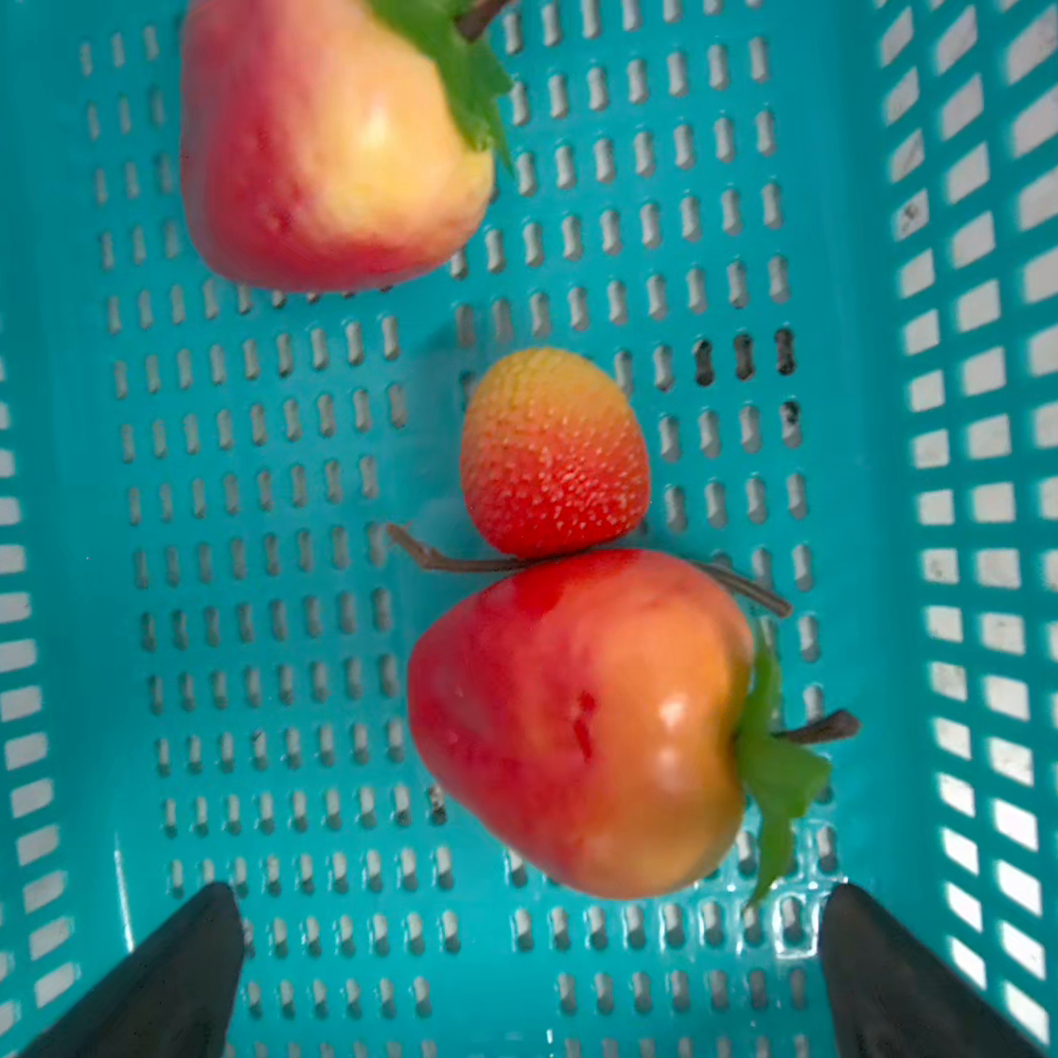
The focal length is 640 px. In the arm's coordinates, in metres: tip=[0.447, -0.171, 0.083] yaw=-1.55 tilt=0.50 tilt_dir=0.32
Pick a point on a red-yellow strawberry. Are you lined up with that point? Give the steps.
Red-yellow strawberry: pixel (555, 451)
Going straight down, the gripper lands at: (547, 875)
Offset right in the picture ≈ 0.001 m
Offset up in the picture ≈ 0.070 m
Picture right, in the arm's axes = (cos(yaw), sin(yaw)) = (cos(-1.55), sin(-1.55)) = (0.021, -1.000)
Picture up, in the arm's axes = (-sin(yaw), cos(yaw)) = (1.000, 0.021)
Move = offset right · picture right + offset up · picture up = 0.001 · (0.021, -1.000) + 0.070 · (1.000, 0.021) = (0.070, 0.000) m
New position = tip + move = (0.447, -0.171) + (0.070, 0.000) = (0.517, -0.171) m
Distance to move = √(0.070² + 0.000²) = 0.070 m
Lined up (within 0.02 m)? 0.070 ≥ 0.02, so no
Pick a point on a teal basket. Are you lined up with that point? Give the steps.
Teal basket: pixel (1010, 281)
Going straight down, the gripper lands at: (547, 875)
Offset right in the picture ≈ 0.076 m
Offset up in the picture ≈ 0.091 m
Picture right, in the arm's axes = (cos(yaw), sin(yaw)) = (cos(-1.55), sin(-1.55)) = (0.021, -1.000)
Picture up, in the arm's axes = (-sin(yaw), cos(yaw)) = (1.000, 0.021)
Move = offset right · picture right + offset up · picture up = 0.076 · (0.021, -1.000) + 0.091 · (1.000, 0.021) = (0.093, -0.074) m
New position = tip + move = (0.447, -0.171) + (0.093, -0.074) = (0.540, -0.245) m
Distance to move = √(0.093² + (-0.074)²) = 0.119 m
Lined up (within 0.02 m)? 0.119 ≥ 0.02, so no
